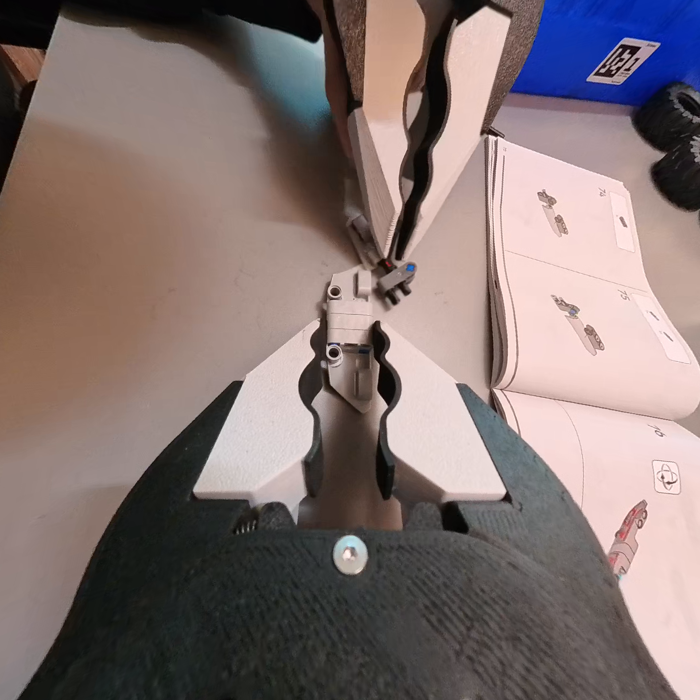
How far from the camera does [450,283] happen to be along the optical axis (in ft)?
0.60

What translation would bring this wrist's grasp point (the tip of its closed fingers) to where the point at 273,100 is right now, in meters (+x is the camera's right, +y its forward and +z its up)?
(-0.050, 0.041, 0.150)

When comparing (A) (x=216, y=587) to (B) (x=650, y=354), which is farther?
(B) (x=650, y=354)

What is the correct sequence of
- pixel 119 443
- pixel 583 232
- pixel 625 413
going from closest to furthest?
pixel 119 443 → pixel 625 413 → pixel 583 232

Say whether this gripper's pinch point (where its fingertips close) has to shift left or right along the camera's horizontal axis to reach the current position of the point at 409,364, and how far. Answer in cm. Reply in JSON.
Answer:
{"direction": "right", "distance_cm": 2.0}

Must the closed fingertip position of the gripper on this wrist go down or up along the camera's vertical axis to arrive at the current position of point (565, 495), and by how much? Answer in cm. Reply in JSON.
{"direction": "down", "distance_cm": 4.5}

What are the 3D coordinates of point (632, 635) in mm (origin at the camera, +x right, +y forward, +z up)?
(43, 44, -43)

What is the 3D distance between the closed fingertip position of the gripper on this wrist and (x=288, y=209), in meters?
0.08

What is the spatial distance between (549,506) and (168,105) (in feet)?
0.85

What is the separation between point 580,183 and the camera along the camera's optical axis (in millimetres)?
233

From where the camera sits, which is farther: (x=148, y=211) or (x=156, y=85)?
(x=156, y=85)

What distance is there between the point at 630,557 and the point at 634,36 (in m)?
0.35

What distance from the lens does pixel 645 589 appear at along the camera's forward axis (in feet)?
0.49

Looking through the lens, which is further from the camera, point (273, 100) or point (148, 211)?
point (273, 100)

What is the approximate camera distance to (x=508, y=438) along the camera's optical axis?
0.07 meters

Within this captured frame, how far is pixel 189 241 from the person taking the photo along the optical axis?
15.5 cm

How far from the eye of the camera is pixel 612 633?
0.04 m

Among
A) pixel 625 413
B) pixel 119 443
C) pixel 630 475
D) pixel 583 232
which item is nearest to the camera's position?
pixel 119 443

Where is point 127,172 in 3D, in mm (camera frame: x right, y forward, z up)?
(-120, 158, 95)

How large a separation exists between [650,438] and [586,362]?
0.05 meters

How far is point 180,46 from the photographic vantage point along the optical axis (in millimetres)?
190

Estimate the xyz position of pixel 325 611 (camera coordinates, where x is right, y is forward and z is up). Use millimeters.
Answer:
(-4, 43, -39)

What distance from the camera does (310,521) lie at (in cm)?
13.0

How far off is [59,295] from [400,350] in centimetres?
15.5

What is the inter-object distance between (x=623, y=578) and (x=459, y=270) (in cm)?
18.3

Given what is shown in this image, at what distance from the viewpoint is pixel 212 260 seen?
15.4 cm

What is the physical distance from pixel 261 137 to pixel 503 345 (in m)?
0.19
